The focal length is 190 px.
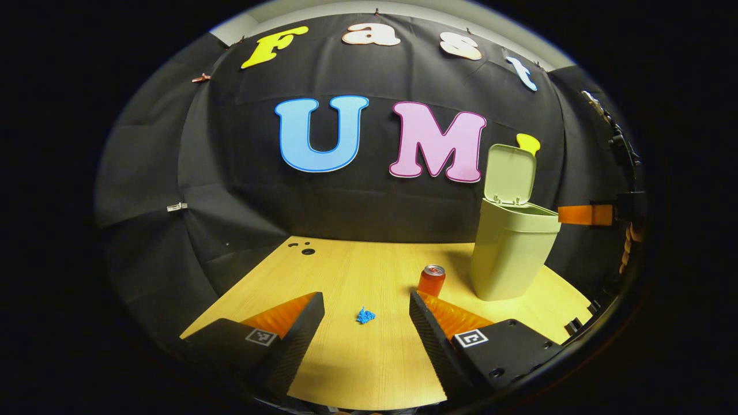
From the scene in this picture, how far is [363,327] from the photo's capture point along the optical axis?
1.103ft

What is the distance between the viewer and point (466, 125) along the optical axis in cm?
55.1

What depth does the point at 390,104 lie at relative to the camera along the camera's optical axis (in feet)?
1.783

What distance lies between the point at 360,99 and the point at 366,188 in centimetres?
37.0

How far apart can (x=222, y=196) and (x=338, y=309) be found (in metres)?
0.692

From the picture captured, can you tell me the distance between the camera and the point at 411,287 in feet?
1.616

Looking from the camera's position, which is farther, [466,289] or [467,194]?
[467,194]

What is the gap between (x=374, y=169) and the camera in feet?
2.093

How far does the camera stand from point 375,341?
0.293 metres

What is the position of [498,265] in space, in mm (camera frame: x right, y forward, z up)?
(300, 354, -143)

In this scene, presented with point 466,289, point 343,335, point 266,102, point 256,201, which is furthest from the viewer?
point 256,201

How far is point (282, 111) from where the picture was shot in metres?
0.534

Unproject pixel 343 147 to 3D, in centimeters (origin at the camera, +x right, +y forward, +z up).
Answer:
(-9.8, 59.9, 25.2)

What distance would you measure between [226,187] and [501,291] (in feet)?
3.509

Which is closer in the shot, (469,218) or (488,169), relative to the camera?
(488,169)

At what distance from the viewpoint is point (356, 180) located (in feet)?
2.159

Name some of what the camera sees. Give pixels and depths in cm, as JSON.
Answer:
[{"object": "red pop can", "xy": [431, 280], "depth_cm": 39.6}, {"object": "pale green bin", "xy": [512, 253], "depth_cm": 32.7}, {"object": "small blue crumpled paper", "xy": [365, 315], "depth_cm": 36.1}, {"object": "wooden table", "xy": [346, 271], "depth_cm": 57.7}]

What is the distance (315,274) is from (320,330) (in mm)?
248
